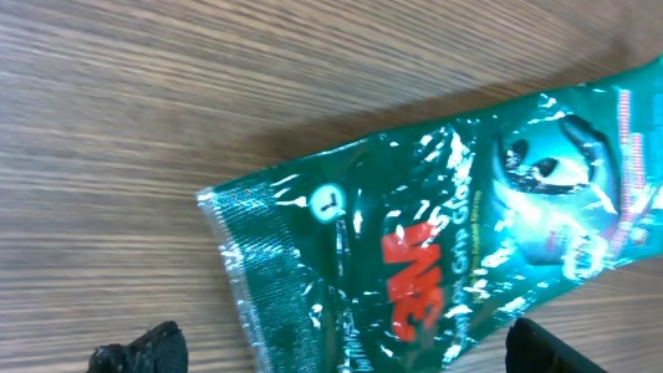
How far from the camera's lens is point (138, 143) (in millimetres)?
143

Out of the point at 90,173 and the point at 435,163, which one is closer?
the point at 90,173

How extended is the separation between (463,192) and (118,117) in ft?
0.47

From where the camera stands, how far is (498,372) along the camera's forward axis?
0.25 m

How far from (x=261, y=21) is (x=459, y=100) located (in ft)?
0.34

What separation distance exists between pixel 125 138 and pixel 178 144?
0.056 ft

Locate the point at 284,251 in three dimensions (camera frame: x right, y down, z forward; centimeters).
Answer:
(-1.7, 2.4, 14.9)

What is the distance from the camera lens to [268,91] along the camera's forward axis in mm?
160

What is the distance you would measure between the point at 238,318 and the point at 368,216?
2.72 inches

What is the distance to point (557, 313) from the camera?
0.27m

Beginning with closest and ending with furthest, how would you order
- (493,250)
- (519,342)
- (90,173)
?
1. (519,342)
2. (90,173)
3. (493,250)

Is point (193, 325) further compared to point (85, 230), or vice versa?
point (193, 325)

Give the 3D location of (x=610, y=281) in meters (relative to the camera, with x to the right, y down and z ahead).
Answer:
(0.210, 0.072, 0.290)

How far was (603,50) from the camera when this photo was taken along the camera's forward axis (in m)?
0.24

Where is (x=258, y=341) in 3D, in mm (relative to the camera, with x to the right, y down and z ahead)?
(-28, 59, 153)

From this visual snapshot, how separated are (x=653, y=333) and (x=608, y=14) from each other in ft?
0.91

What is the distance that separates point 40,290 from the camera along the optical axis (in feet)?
0.45

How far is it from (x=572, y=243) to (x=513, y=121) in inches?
3.52

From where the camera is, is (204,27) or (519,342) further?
(204,27)

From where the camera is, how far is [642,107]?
0.22m

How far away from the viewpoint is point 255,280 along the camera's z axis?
0.15m

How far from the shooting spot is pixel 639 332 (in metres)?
0.32

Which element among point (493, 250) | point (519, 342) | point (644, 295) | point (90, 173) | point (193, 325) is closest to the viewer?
point (519, 342)
